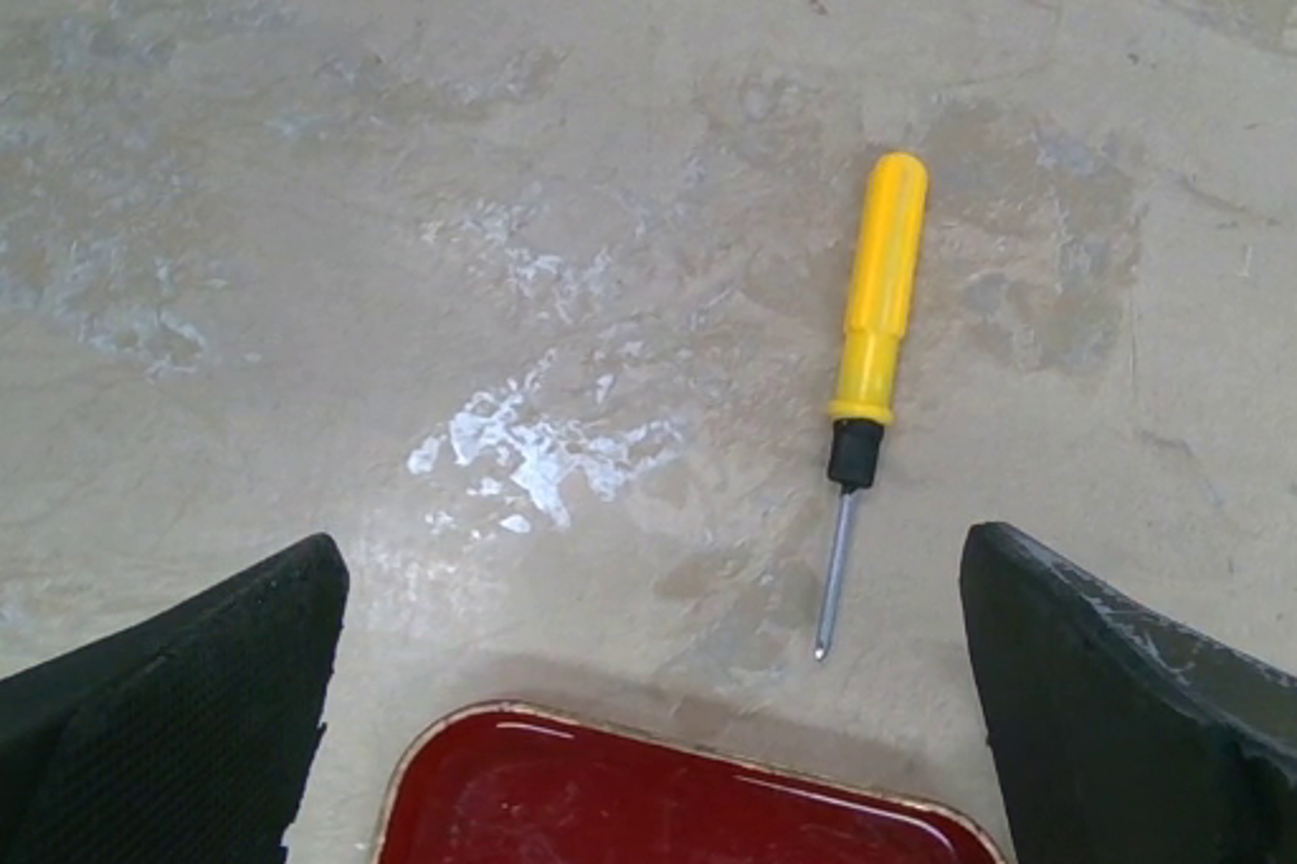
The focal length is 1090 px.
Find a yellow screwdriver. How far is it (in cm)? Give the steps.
Position in the image: (885, 267)
Endpoints: (823, 658), (901, 152)
Span in pixels = √((901 − 823)² + (658 − 152)²) = 512 px
True span ≈ 14.8 cm
Distance = focal length × true span / span in pixels = 1090 × 14.8 / 512 = 31.5 cm
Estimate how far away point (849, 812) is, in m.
0.300
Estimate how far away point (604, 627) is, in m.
0.307
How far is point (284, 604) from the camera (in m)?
0.125
